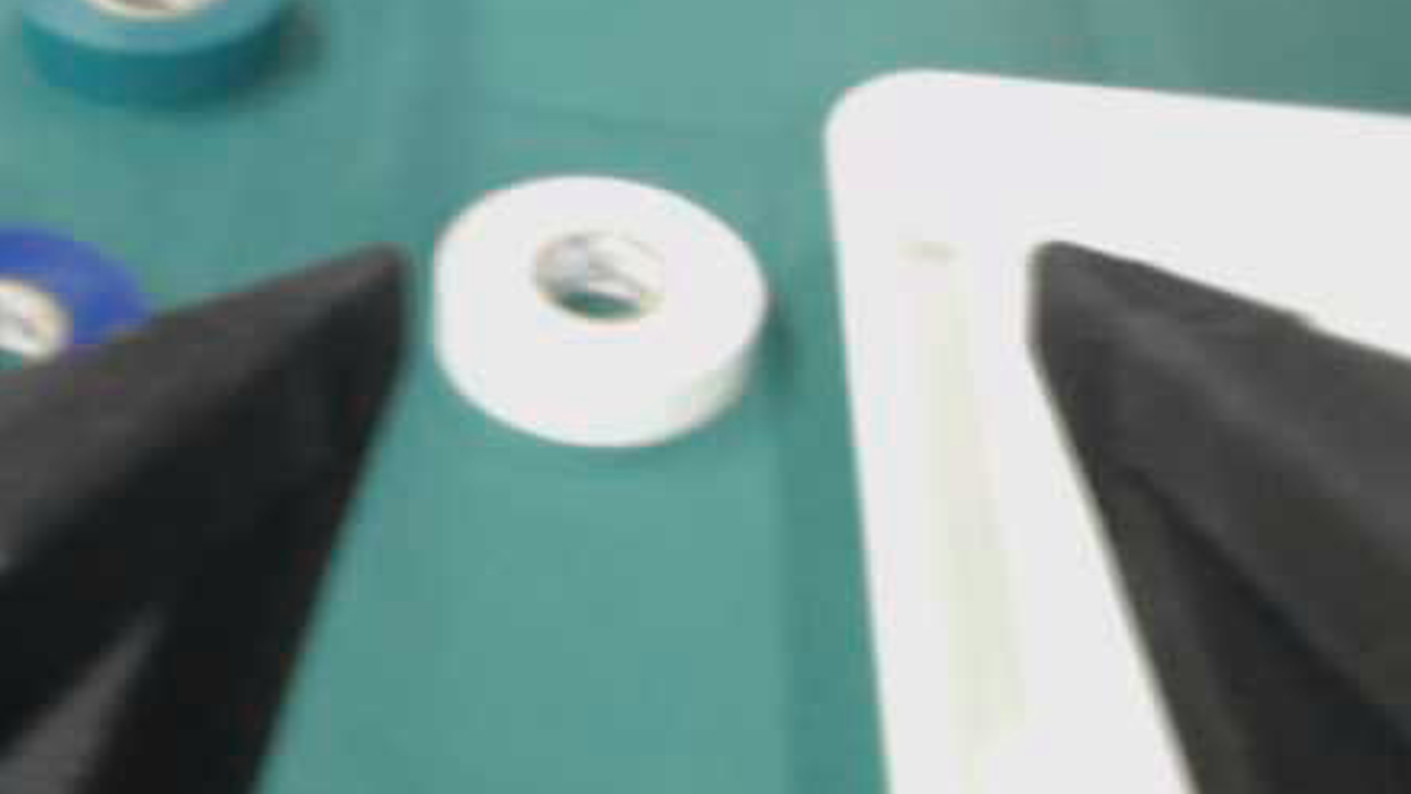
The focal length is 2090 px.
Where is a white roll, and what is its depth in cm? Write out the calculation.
Position in the image: (602, 303)
Edges: (438, 311), (763, 311)
Apparent size = 763 - 438 = 325 px
True size ≈ 7.6 cm
Depth = focal length × true size / apparent size = 2090 × 7.6 / 325 = 48.9 cm
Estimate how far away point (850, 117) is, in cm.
52.5
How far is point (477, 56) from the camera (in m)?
0.60
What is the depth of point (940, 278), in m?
0.54
